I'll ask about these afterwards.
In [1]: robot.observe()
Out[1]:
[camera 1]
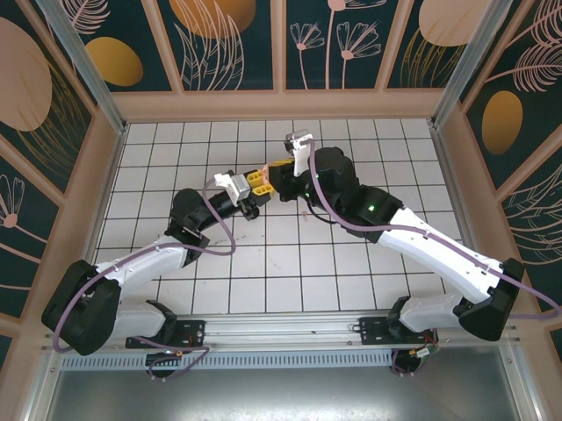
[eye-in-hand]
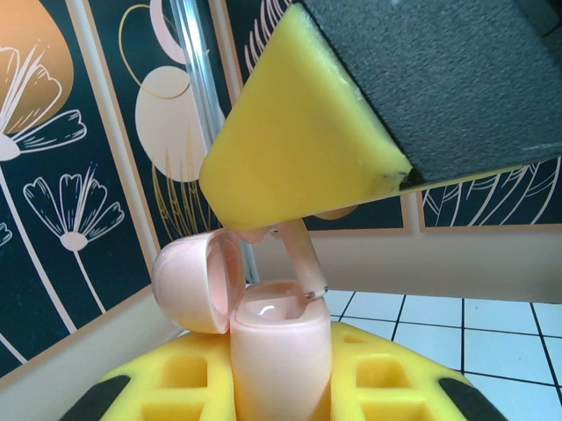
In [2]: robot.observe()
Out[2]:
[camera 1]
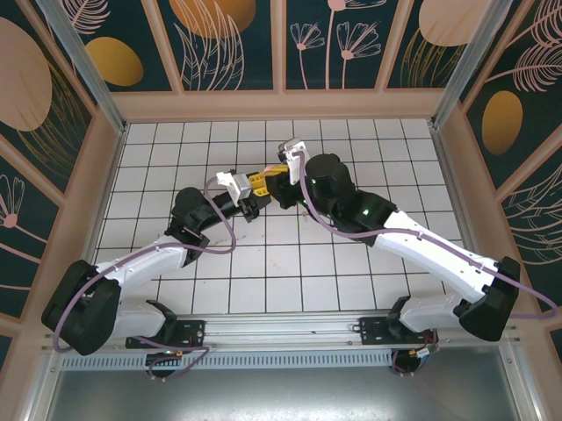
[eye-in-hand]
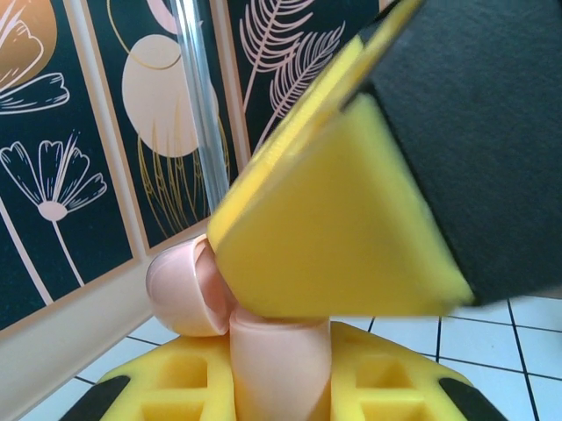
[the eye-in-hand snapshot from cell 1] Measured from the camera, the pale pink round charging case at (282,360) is 6.1 centimeters away.
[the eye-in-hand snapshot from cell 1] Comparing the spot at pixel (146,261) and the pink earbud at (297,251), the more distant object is the spot at pixel (146,261).
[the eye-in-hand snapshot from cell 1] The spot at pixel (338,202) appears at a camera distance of 5.8 centimeters.
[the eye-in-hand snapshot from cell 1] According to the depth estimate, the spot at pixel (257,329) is 6.2 centimeters from the camera.
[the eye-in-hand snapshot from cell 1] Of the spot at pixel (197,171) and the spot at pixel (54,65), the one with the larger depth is the spot at pixel (197,171).
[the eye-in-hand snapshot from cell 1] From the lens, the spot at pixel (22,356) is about 47.9 centimeters away.
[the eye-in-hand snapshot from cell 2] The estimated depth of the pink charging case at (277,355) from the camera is 6.0 centimeters.
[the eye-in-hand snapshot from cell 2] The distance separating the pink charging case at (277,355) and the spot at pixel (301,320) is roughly 0.8 centimeters.
